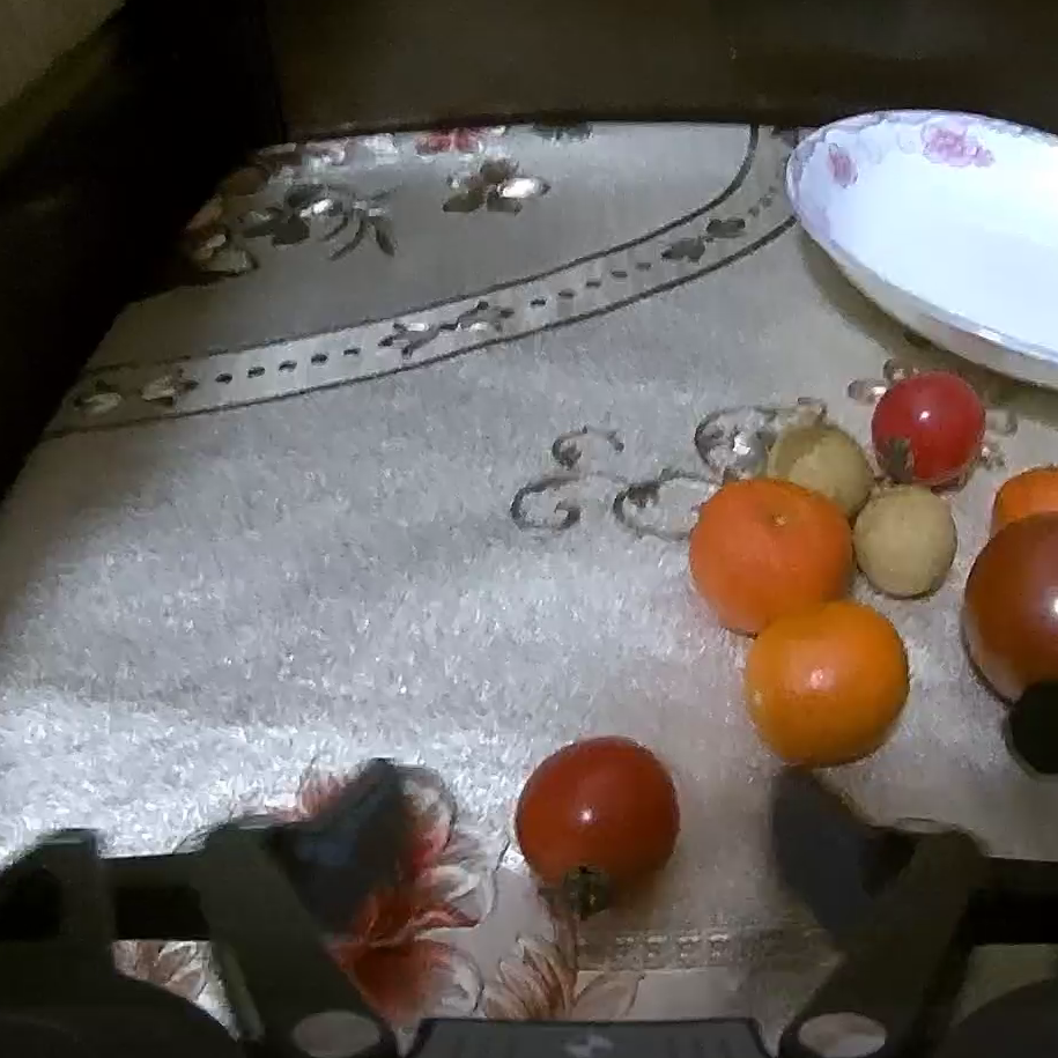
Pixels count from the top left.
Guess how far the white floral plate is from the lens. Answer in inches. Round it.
11

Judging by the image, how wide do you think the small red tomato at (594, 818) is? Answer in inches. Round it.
1

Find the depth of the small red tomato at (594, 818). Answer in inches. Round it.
5

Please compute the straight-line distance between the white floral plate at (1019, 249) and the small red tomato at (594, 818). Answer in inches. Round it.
11

